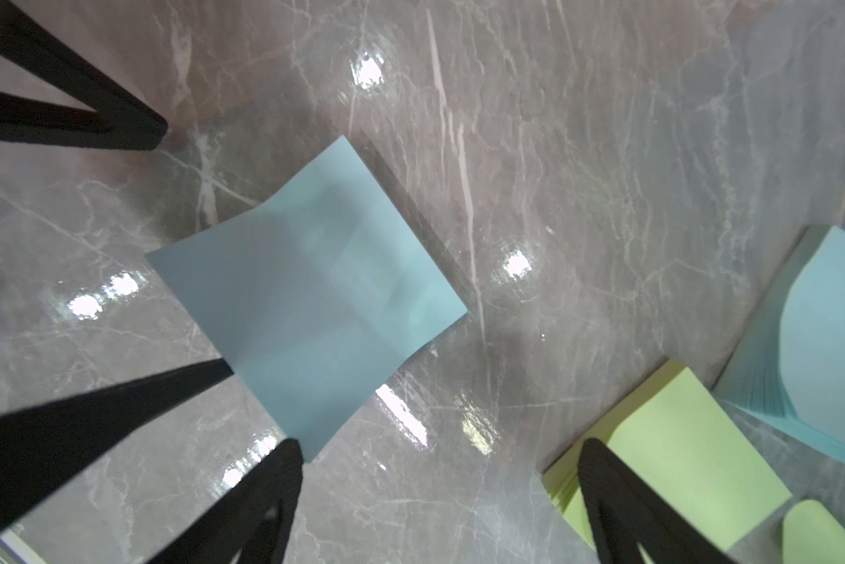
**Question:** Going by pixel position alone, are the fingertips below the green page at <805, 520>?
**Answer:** Nope.

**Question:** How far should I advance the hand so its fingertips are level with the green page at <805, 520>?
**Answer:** 2.2cm.

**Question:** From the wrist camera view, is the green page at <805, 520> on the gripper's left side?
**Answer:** Nope.

